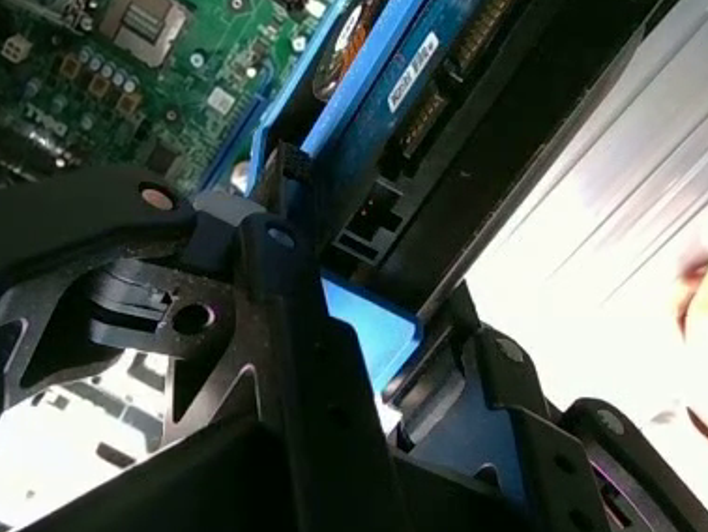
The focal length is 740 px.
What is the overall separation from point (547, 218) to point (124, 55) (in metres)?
0.270

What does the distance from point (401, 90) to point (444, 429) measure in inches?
2.30

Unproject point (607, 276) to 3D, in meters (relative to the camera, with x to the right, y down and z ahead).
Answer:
(0.162, 0.007, 0.483)

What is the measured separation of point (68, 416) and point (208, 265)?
26.1 cm

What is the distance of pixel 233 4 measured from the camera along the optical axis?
0.396 m

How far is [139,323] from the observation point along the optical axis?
0.108m

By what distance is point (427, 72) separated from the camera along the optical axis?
12.5 cm

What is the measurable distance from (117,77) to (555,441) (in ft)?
1.217

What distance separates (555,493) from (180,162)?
0.385 meters

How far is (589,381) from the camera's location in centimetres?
52.3

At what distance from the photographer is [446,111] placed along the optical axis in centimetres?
12.5

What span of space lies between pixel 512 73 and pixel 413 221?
0.099 ft

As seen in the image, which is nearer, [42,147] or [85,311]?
[85,311]

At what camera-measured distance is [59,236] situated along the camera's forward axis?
8.9 cm

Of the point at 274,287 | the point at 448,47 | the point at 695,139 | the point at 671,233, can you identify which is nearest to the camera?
the point at 274,287

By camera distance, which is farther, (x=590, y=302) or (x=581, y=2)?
(x=590, y=302)

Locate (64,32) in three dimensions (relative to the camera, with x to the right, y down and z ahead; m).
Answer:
(-0.162, -0.130, 0.407)

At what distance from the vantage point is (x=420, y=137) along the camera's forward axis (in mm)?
128

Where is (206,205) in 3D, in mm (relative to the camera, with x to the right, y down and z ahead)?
(-25, -10, 125)

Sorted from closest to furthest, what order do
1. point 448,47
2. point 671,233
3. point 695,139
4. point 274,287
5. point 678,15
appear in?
point 274,287 < point 448,47 < point 678,15 < point 695,139 < point 671,233

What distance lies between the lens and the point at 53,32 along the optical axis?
16.01 inches

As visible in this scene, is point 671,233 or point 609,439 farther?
point 671,233

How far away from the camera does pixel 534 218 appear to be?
1.533ft
